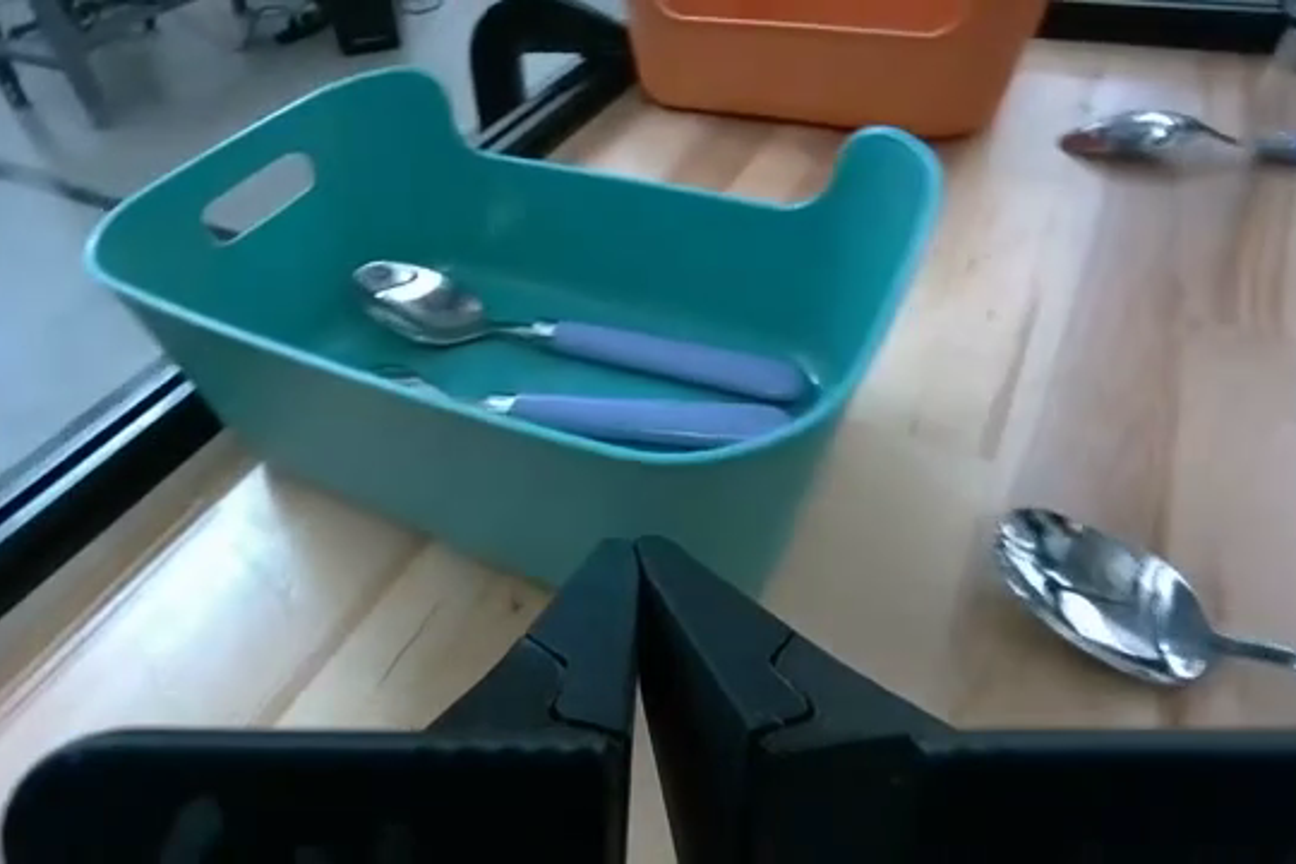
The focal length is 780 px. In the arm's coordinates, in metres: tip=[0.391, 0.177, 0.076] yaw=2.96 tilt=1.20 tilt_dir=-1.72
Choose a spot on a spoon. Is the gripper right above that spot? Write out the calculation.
Spoon: pixel (1100, 589)
Where the gripper would land: (655, 824)
Gap right in the picture ≈ 0.105 m
Gap up in the picture ≈ 0.041 m
Picture right, in the arm's axes = (cos(yaw), sin(yaw)) = (cos(2.96), sin(2.96)) = (-0.984, 0.181)
Picture up, in the arm's axes = (-sin(yaw), cos(yaw)) = (-0.181, -0.984)
Move = gap right · picture right + gap up · picture up = 0.105 · (-0.984, 0.181) + 0.041 · (-0.181, -0.984) = (-0.111, -0.021) m
Goal = tip + move = (0.391, 0.177) + (-0.111, -0.021) = (0.280, 0.156) m
Distance to move = √((-0.111)² + (-0.021)²) = 0.113 m
Lined up (within 0.02 m)? 0.113 ≥ 0.02, so no
